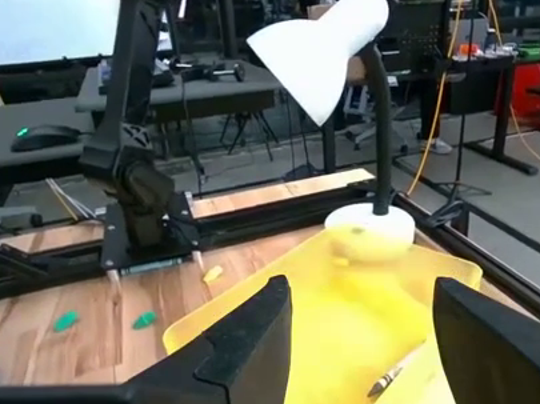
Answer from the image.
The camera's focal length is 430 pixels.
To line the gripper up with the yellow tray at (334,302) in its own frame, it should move 1 cm to the left and 20 cm down.
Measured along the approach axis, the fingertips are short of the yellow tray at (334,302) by 34 cm.
